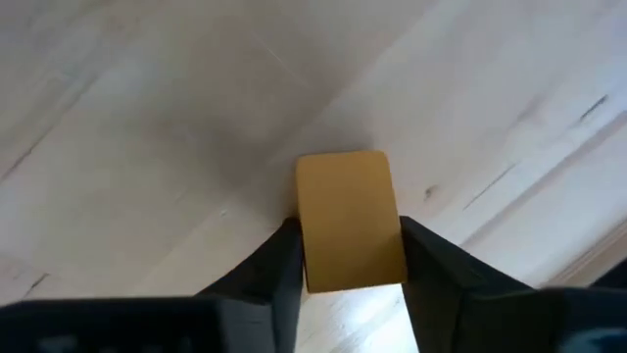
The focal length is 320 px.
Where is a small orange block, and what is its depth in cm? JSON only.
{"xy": [347, 202], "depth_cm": 9.6}
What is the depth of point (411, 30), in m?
0.094
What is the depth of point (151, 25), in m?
0.077
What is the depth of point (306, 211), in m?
0.095
